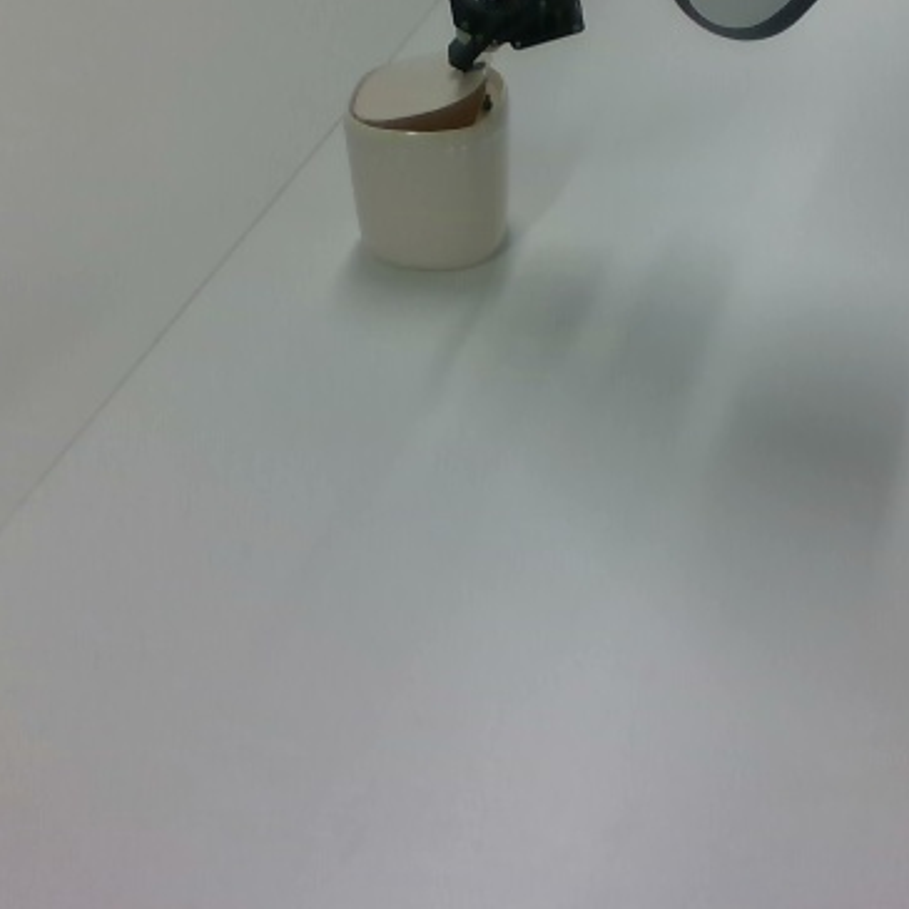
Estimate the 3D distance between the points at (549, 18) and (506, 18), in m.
0.036
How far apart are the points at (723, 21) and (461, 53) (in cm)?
28.9
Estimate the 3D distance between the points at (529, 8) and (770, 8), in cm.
24.9
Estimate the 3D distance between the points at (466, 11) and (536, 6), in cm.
5.3
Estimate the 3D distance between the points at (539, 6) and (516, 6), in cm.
2.0
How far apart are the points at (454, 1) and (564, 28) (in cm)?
9.2
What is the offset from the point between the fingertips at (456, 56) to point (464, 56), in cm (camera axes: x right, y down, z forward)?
0.6, 0.3, -1.7
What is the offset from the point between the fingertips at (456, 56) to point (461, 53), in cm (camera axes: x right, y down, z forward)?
0.4, 0.1, -2.0
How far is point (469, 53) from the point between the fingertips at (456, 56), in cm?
2.1
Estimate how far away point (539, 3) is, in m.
1.135
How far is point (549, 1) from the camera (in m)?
1.133
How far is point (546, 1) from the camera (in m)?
1.133
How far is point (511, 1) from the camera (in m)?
1.132
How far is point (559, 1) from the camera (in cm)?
114.6
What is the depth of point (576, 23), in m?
1.167
